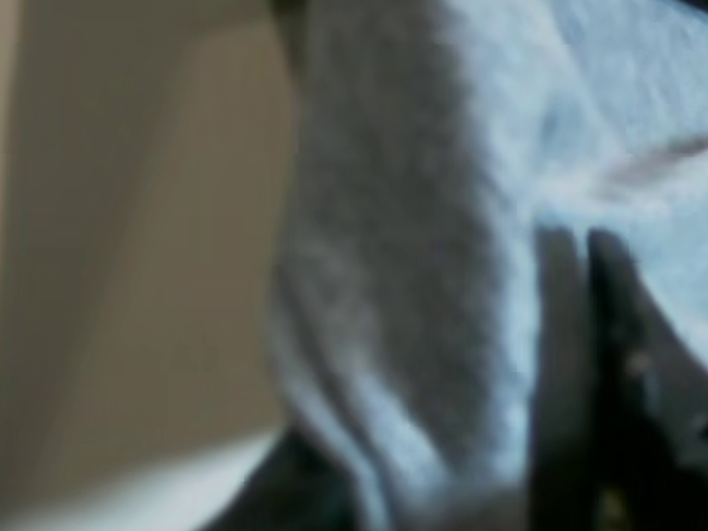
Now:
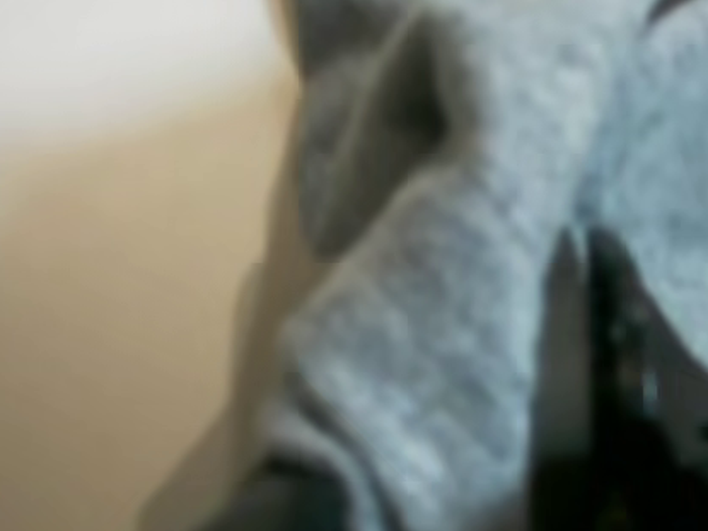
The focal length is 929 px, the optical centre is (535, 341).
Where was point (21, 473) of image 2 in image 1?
out of view
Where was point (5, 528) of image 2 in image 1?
out of view
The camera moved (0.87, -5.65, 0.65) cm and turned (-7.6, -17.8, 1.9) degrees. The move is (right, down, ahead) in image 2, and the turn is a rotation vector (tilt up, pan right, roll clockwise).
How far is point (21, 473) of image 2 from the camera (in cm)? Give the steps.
Same point in image 1: out of view, so can't triangulate
Depth by eye ≈ 18.5 cm
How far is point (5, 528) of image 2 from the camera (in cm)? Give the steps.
Same point in image 1: out of view, so can't triangulate
Depth by eye ≈ 18.5 cm
